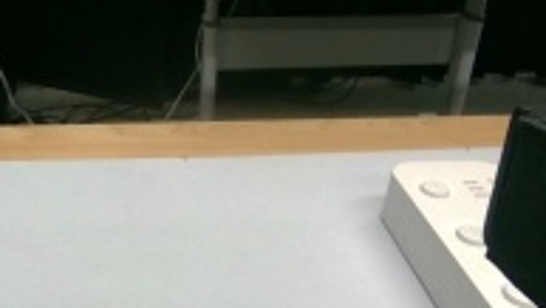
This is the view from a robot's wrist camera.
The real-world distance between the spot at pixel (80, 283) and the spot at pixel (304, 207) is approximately 0.5 feet.
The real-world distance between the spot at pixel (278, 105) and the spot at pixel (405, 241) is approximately 6.0 feet.
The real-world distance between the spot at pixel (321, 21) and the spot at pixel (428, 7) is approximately 1.6 feet.
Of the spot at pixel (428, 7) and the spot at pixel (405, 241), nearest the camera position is the spot at pixel (405, 241).
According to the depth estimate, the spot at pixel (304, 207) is 1.3 feet from the camera.
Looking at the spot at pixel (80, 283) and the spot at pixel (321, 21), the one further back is the spot at pixel (321, 21).
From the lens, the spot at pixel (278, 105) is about 7.1 feet away.
